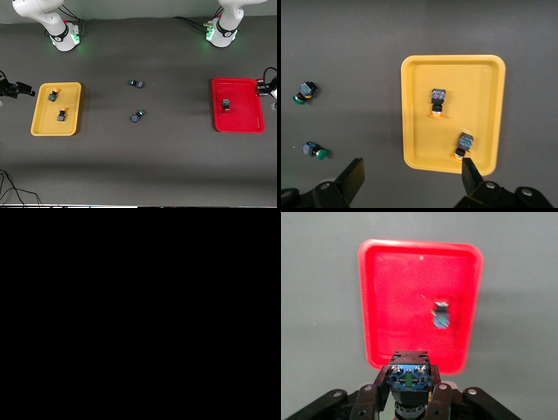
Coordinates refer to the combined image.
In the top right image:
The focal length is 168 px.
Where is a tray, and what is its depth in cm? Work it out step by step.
Pixel: (489, 78)
Edges: (453, 55), (453, 173)
Span in the image = 173 − 55 = 118 px
Physical span ≈ 33.3 cm
Depth = focal length × physical span ÷ span in the image = 168 × 33.3 ÷ 118 = 47.4 cm
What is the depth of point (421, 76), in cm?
47.5
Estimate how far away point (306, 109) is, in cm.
58.3
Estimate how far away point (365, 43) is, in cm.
49.1
